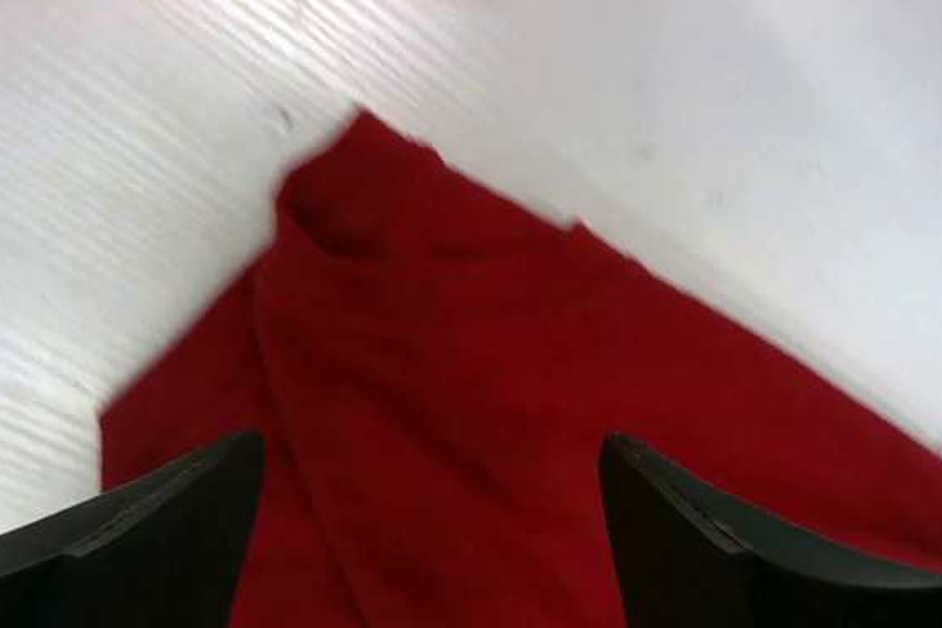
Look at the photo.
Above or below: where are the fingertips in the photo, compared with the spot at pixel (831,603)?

above

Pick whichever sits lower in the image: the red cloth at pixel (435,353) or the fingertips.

the fingertips

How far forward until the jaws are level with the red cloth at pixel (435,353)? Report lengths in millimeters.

44 mm

